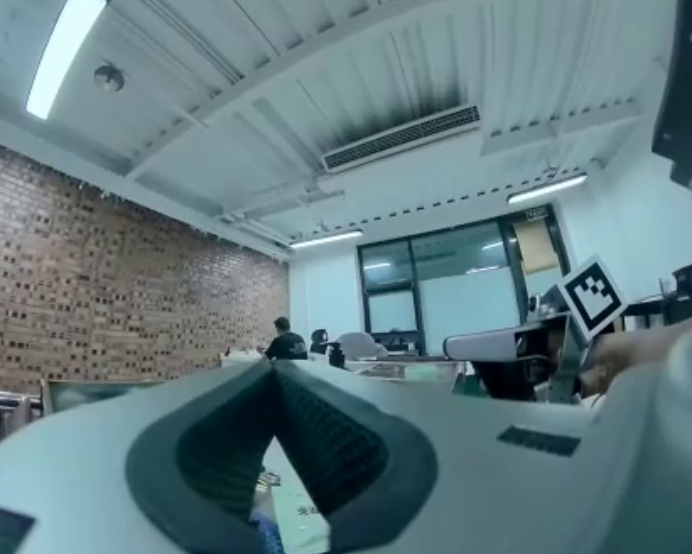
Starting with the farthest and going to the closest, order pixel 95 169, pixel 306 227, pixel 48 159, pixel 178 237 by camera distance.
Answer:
pixel 306 227
pixel 178 237
pixel 95 169
pixel 48 159

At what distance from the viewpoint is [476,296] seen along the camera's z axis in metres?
5.132

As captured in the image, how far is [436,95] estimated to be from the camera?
241.9 cm

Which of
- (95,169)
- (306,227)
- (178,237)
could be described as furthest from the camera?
(306,227)

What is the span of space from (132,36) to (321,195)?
10.638 feet

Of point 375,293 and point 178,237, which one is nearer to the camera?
point 178,237

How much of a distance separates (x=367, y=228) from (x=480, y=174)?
8.061 feet

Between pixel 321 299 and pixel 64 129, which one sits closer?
pixel 64 129

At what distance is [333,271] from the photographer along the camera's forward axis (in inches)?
228.43

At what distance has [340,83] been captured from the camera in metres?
2.110

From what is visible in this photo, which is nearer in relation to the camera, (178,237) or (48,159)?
(48,159)

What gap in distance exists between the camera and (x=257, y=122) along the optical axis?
7.711 feet

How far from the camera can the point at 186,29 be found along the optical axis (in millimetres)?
1173

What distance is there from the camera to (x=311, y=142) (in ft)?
9.537

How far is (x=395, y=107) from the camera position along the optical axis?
253.3cm

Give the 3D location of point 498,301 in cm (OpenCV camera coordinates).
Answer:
(302.4, 53.5, 497.4)

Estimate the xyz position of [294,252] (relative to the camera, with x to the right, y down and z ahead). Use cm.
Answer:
(-124.7, -59.1, 614.3)

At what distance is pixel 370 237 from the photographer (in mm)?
5574

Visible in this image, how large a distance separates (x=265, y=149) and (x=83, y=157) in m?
2.471

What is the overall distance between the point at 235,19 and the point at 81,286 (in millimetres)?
3229

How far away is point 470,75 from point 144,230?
452.2 cm

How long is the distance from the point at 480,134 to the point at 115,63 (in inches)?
146.54

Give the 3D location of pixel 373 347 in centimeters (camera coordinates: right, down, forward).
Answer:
(33.2, 80.9, 301.3)
